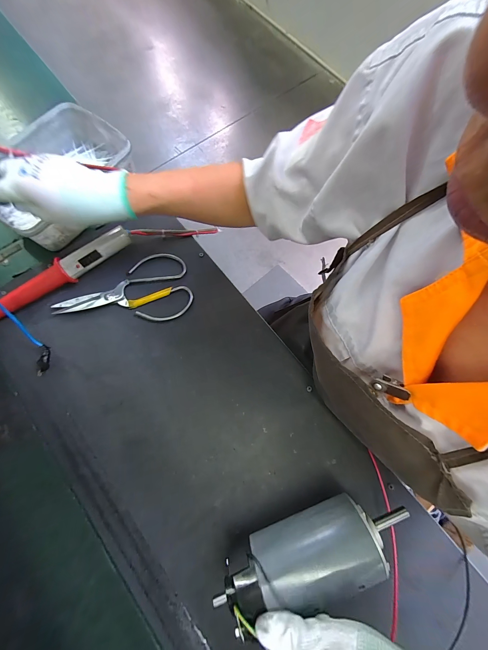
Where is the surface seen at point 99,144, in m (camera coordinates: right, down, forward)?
(-0.267, -0.331, 0.481)

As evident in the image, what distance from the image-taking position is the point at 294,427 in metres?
0.37

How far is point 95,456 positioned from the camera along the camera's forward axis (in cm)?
34.6

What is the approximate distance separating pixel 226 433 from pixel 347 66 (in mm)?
2247

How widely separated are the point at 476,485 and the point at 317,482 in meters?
0.22

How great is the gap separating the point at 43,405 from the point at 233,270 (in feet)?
3.28

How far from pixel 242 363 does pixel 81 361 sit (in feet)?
0.77

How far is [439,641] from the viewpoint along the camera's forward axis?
0.28 m

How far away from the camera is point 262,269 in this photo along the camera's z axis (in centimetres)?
127.3

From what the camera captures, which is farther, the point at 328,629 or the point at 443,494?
the point at 328,629

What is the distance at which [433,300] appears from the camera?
16.6 centimetres

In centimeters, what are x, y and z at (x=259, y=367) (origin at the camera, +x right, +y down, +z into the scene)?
(2.3, 6.3, 39.2)

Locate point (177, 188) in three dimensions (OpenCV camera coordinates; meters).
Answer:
(-0.082, -0.170, 0.323)

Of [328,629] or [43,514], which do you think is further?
[43,514]

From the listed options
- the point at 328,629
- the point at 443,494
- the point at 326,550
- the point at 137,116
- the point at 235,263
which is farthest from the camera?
the point at 137,116

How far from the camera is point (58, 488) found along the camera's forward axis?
1.100 feet

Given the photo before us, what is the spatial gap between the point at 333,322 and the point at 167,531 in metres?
0.33

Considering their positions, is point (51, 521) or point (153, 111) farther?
point (153, 111)

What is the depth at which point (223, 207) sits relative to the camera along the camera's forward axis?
1.169ft

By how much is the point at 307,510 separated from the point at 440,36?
0.42 metres

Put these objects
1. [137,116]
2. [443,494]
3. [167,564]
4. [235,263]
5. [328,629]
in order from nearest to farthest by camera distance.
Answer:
1. [443,494]
2. [328,629]
3. [167,564]
4. [235,263]
5. [137,116]

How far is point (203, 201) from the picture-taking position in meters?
0.34

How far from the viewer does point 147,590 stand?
1.017 feet
